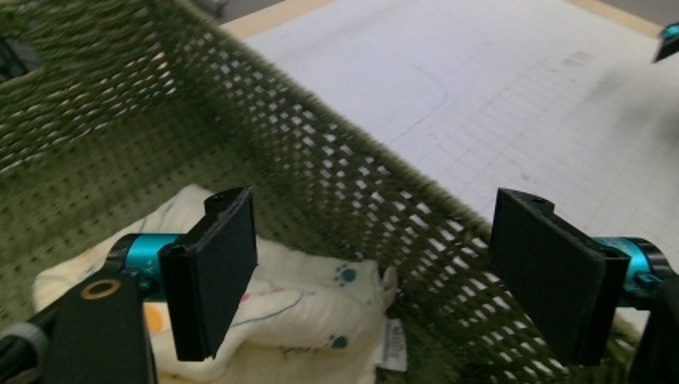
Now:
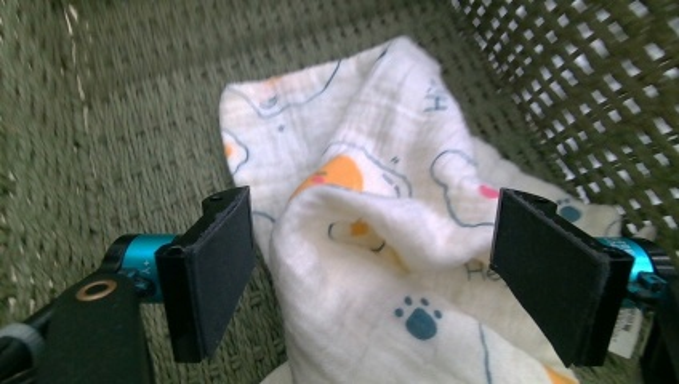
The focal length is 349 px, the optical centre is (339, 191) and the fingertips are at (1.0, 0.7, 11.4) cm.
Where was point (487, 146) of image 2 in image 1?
[277, 245]
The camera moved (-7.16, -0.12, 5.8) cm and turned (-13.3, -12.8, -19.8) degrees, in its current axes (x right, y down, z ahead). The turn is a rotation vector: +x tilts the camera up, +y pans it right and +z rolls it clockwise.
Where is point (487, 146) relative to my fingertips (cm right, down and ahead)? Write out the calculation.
In image 1: (277, 245)
Lens distortion: small
Without the rotation = (277, 245) rotated by (13.3, 12.8, 19.8) degrees = (354, 154)
Parallax in x = 354 - 487 = -133 px
Pixels from centre = 354 - 339 = 15 px
Depth = (focal length * move right - pixels from centre * move ahead) / parallax = (349 * (-7.16) - 15 * 5.8) / (-133) = (-2498.84 - 87) / (-133) = -2585.84 / (-133) = 19.4 cm
Right of the camera = (x - centre x) * depth / focal length = (487 - 339) * 19.4 / 349 = 8.2 cm
Down from the camera = (y - centre y) * depth / focal length = (146 - 191) * 19.4 / 349 = -2.5 cm
Offset = (right, down, depth) - fingertips = (8.2, -2.5, 19.4) - (1.0, 0.7, 11.4) = (7.2, -3.2, 8.0) cm
Would the fingertips close on that exact spot? no
